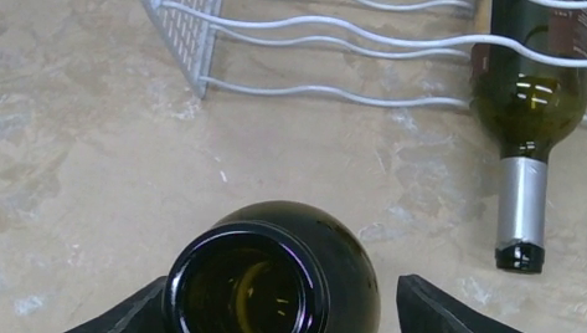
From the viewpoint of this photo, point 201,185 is 39cm away.
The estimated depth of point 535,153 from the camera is 34cm.
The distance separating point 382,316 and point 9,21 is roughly 37cm.
